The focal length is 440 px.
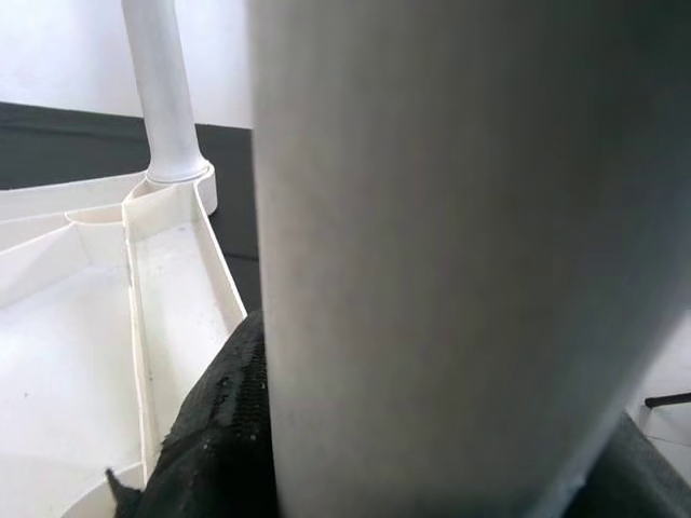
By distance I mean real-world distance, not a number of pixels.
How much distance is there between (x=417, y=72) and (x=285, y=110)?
1.9 centimetres

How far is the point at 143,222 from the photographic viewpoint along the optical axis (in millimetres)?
326

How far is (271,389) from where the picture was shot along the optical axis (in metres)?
0.064

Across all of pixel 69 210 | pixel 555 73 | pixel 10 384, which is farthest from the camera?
pixel 69 210

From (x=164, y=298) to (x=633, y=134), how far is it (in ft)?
0.906

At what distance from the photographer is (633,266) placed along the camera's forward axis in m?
0.054

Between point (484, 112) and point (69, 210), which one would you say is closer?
point (484, 112)

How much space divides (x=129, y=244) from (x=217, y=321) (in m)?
0.097

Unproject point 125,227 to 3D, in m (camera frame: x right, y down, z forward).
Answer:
(-0.159, -0.022, 0.312)

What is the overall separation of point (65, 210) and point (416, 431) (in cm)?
35.4

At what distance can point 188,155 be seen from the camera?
35.2 cm

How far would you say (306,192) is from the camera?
5.5 cm

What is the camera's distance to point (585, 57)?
0.142 ft

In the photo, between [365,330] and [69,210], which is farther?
[69,210]

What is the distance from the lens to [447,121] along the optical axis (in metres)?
0.047

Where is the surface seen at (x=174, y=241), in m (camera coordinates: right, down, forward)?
(-0.130, -0.012, 0.327)

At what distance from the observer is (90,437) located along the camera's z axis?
200mm

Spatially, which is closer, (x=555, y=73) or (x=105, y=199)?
(x=555, y=73)

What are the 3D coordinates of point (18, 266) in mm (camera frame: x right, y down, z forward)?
(-205, 5, 270)

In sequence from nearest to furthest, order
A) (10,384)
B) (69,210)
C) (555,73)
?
(555,73)
(10,384)
(69,210)

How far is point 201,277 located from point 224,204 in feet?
0.341

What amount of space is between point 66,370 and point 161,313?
2.24 inches

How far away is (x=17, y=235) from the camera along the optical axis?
1.007 ft
